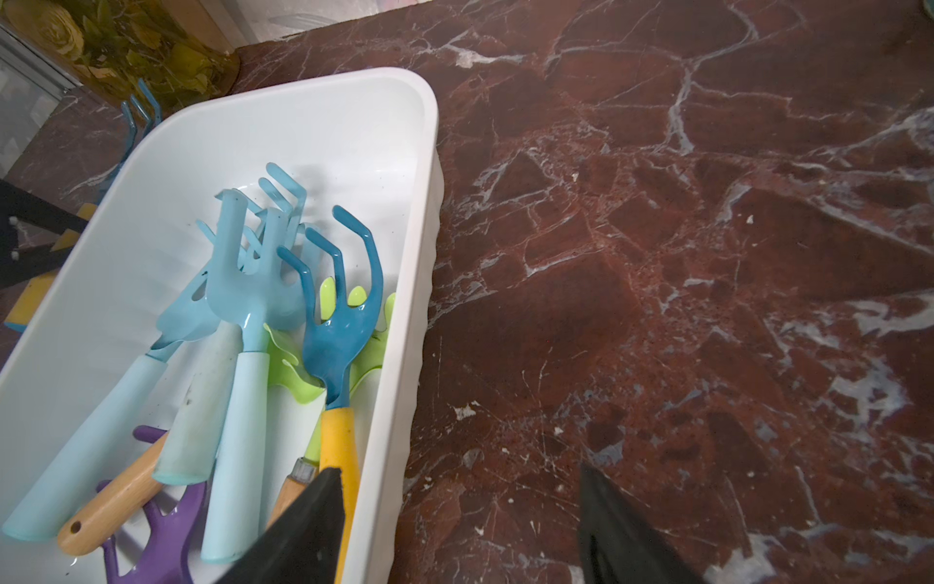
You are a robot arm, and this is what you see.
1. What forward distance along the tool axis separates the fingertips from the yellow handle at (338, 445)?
About 5.8 centimeters.
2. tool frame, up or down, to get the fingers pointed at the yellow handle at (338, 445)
Down.
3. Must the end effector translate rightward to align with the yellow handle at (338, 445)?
no
